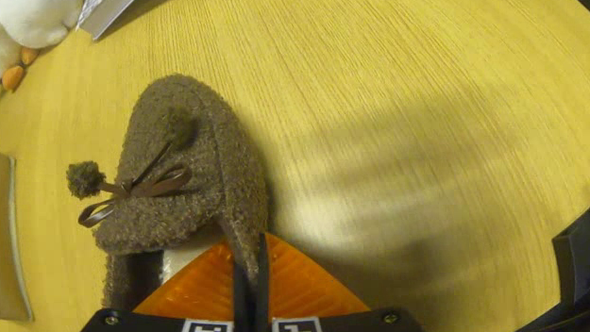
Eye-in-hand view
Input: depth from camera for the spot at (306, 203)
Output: 21.6 centimeters
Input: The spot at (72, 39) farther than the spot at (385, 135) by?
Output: 13.0 centimeters
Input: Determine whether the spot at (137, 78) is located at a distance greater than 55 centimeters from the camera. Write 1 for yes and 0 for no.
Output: 0
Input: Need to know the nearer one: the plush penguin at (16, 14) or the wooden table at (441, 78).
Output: the wooden table
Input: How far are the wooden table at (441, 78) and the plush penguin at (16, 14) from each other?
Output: 57.2 centimeters
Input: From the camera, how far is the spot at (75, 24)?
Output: 36.5 centimeters
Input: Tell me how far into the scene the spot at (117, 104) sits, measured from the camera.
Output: 28.4 centimeters
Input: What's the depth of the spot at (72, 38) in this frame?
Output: 34.9 centimeters
